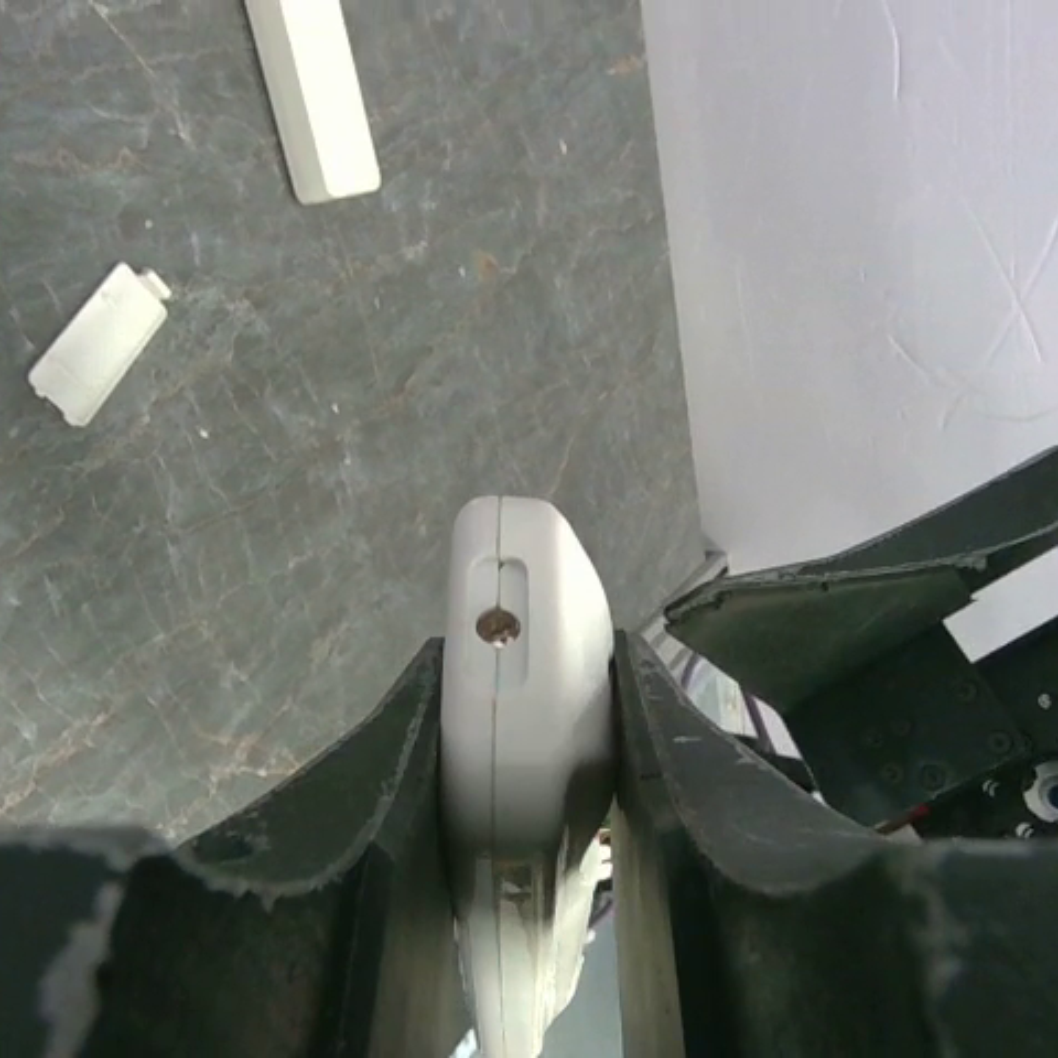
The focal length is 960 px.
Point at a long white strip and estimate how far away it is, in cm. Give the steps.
Pixel: (300, 65)
Edges: (271, 105), (359, 83)
Apparent size = sqrt((359 - 271)^2 + (105 - 83)^2) = 91 px
Real size ≈ 3.8 cm
Depth = focal length * real size / apparent size = 960 * 3.8 / 91 = 40.1 cm
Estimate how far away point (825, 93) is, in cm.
67.2
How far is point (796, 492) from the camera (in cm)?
77.6
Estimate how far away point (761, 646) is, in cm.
22.0
